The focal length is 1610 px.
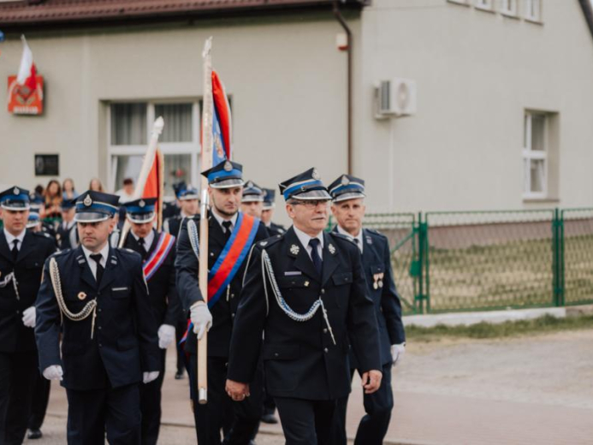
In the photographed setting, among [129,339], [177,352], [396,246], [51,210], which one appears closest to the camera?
[129,339]

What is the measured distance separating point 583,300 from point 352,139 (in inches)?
305

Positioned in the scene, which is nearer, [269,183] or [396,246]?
[396,246]

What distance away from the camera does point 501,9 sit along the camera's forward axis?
34.7m

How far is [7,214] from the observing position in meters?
12.4

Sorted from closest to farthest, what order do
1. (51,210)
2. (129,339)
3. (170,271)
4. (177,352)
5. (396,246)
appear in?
(129,339) < (170,271) < (177,352) < (396,246) < (51,210)

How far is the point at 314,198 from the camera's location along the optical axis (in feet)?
29.8

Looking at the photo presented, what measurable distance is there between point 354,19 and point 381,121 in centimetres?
199

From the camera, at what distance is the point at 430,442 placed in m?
12.3

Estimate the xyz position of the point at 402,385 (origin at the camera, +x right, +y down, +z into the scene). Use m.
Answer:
(1.07, 1.65, 16.23)

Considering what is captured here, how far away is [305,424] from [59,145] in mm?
24248

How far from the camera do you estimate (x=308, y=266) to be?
30.0 feet

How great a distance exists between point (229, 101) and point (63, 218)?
11.6 meters

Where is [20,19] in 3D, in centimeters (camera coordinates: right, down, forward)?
(-557, -411, 3255)

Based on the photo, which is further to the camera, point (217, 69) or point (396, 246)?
point (217, 69)

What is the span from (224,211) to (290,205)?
6.41 ft

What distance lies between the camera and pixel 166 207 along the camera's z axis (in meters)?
25.1

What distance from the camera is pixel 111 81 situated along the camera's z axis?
105 ft

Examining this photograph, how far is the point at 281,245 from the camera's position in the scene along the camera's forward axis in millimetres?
9238

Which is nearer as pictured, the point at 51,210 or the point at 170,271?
the point at 170,271

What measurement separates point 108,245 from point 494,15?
81.5ft

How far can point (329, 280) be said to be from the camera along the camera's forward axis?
913cm

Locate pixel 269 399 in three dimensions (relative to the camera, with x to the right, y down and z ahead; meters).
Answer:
(-0.23, 1.54, 14.03)
